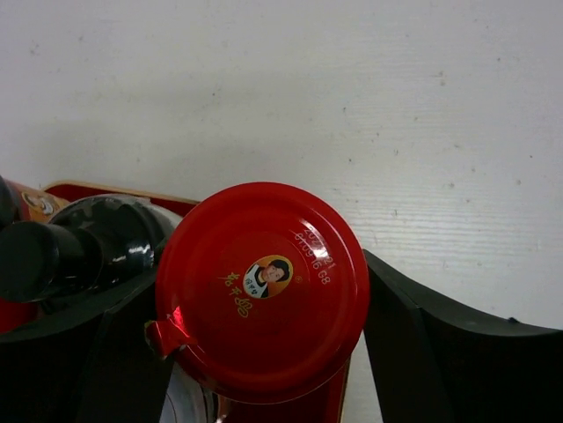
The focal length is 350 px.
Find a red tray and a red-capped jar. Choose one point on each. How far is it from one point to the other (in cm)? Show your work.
Red tray: at (319, 405), depth ≈ 21.3 cm
Red-capped jar: at (262, 282), depth ≈ 10.5 cm
Gap across the image ≈ 10.2 cm
Depth gap = 21.3 − 10.5 = 10.8 cm
Distance = √(gap across the image² + depth gap²) = √(10.2² + 10.8²) = 14.9 cm
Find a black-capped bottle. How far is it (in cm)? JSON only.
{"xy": [102, 240], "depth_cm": 12.3}
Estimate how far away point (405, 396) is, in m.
0.088
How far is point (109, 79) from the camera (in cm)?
28.5
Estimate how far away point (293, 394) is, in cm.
10.1
